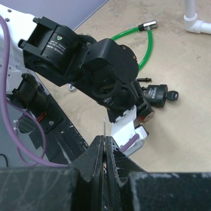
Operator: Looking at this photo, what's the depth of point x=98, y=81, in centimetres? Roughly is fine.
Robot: 29cm
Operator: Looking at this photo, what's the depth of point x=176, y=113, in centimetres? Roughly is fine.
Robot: 45cm
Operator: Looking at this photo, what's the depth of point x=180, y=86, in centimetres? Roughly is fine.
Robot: 48cm
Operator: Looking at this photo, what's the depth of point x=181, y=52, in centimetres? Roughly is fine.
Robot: 53cm
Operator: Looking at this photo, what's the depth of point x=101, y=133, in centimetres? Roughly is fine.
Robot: 50cm
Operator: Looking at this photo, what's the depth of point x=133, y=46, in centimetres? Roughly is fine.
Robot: 61cm
